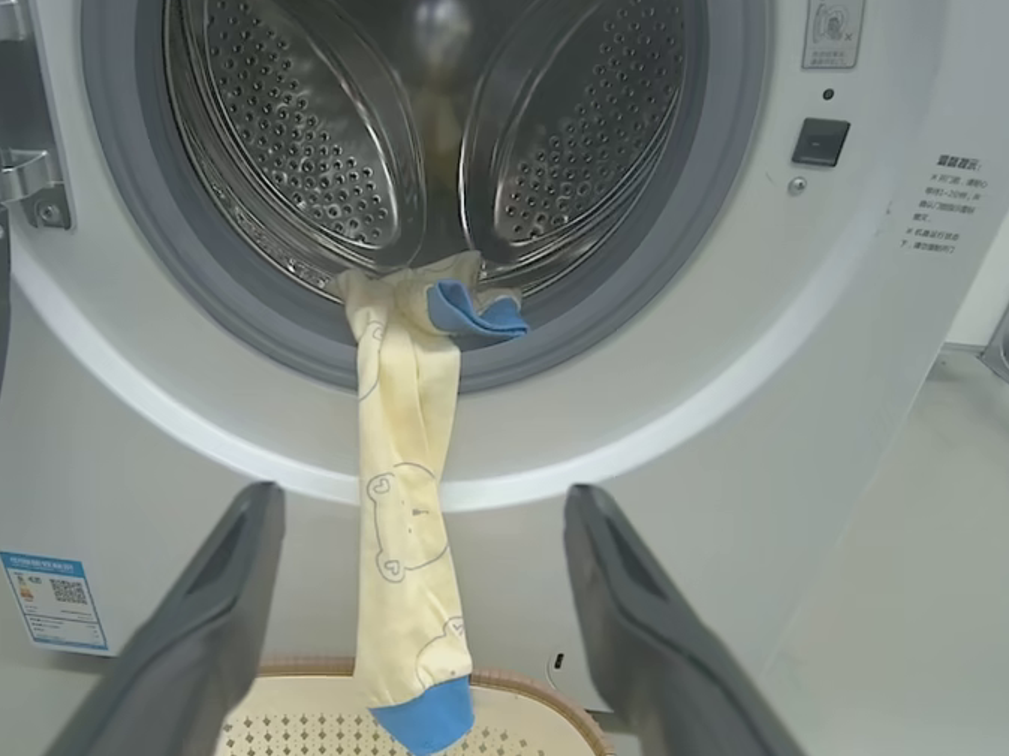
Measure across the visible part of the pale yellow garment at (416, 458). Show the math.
Actual size: about 24.9 cm
Opposite edges: (408, 271), (427, 688)
Size in the image = sqrt((427 - 408)^2 + (688 - 271)^2) = 417 px
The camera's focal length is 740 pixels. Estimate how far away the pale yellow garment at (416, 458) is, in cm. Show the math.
Distance from the camera = focal length * actual size / size in the image = 740 * 24.9 / 417 = 44.2 cm
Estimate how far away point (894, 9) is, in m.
0.308
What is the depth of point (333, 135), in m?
0.399
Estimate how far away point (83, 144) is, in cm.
37.4
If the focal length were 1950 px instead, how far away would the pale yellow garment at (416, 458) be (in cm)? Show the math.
Distance from the camera = focal length * actual size / size in the image = 1950 * 24.9 / 417 = 116.4 cm
